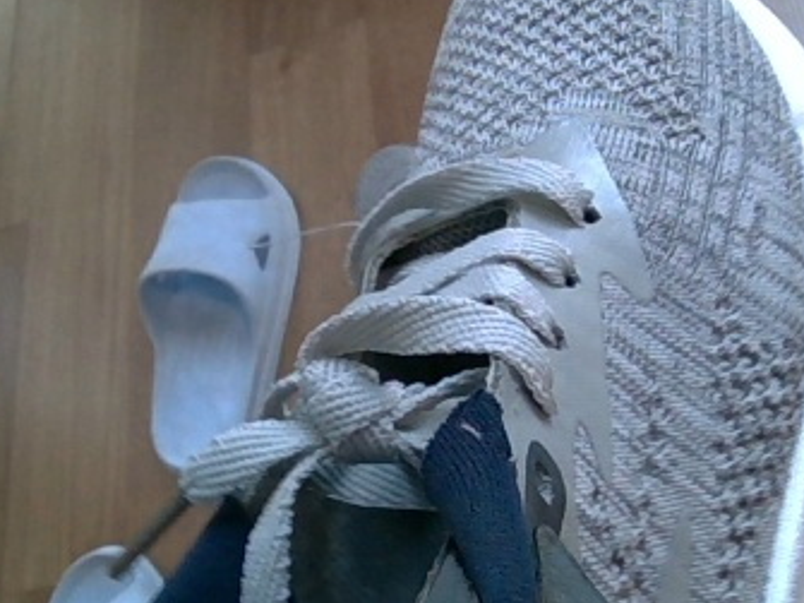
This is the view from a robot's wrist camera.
- physical length of the white slide sandal at (217, 284): 24.0 centimetres
